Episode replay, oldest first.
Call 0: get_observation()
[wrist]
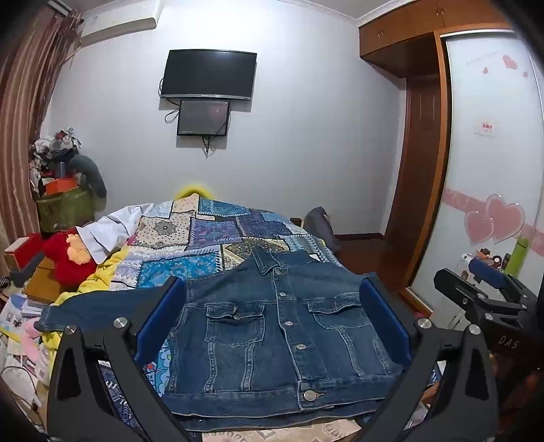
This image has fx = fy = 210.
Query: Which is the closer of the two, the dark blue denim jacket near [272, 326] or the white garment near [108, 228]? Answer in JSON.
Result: {"estimate": "dark blue denim jacket"}
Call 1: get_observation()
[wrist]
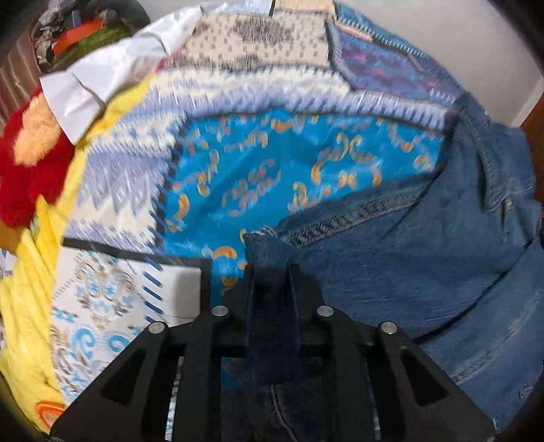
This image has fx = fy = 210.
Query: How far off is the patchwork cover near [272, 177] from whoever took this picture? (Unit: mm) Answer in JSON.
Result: {"estimate_mm": 136}
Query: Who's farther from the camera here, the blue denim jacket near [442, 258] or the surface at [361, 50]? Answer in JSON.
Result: {"estimate": "surface at [361, 50]"}
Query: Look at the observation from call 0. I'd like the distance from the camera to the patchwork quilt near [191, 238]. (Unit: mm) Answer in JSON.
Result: {"estimate_mm": 777}
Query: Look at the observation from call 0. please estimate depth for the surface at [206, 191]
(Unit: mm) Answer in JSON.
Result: {"estimate_mm": 1708}
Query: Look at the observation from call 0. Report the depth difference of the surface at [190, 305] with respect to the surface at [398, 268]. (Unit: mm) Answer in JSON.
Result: {"estimate_mm": -1315}
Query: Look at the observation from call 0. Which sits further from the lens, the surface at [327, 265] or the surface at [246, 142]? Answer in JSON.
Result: {"estimate": "surface at [246, 142]"}
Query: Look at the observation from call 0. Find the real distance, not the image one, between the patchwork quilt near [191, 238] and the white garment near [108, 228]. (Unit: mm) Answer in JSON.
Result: {"estimate_mm": 381}
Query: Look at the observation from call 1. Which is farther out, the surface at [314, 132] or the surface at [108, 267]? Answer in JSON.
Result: {"estimate": "surface at [314, 132]"}
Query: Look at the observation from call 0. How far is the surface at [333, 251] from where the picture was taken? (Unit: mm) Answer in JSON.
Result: {"estimate_mm": 1796}
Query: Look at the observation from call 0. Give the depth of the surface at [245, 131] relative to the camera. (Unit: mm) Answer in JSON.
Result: {"estimate_mm": 1610}
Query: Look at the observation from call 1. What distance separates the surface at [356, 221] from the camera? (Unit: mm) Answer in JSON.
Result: {"estimate_mm": 123}
